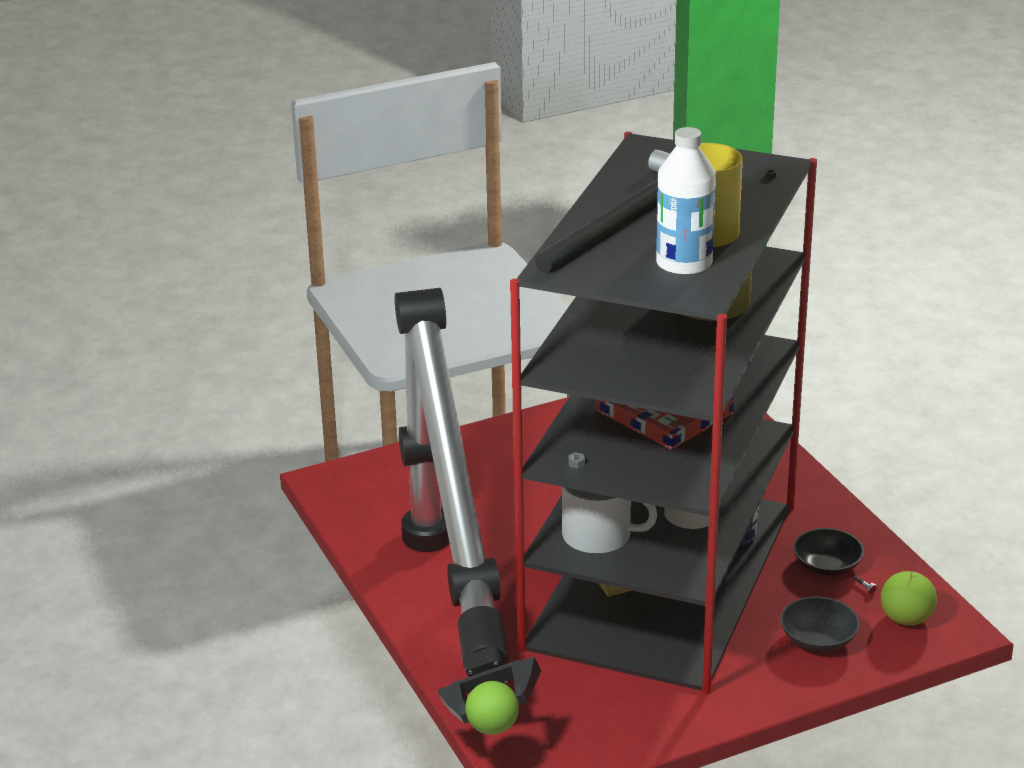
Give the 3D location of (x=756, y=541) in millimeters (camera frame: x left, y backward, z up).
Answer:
(-345, -2924, -222)

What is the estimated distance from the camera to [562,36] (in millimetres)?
5725

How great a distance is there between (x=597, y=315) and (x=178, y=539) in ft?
5.738

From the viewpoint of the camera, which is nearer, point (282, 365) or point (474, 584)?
point (474, 584)

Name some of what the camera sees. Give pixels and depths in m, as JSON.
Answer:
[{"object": "mug", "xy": [599, 521], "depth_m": 2.651}, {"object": "bowl", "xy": [819, 623], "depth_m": 2.770}]

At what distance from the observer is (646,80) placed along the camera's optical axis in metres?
5.915

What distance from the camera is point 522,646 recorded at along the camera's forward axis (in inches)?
107.55

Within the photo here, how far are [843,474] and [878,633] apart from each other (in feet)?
5.176

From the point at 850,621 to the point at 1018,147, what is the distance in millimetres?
3164

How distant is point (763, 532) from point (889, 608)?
0.257m

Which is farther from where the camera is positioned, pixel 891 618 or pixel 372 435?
pixel 372 435

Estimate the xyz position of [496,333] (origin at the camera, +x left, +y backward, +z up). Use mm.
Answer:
(29, -3925, 96)

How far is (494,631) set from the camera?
256.3 centimetres

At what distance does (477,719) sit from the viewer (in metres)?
2.467

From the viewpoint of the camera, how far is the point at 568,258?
247.5cm

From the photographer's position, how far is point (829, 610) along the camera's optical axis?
2.773 m

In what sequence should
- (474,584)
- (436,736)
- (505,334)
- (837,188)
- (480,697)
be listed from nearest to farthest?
1. (480,697)
2. (474,584)
3. (436,736)
4. (505,334)
5. (837,188)

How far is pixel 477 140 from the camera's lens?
4.090 m
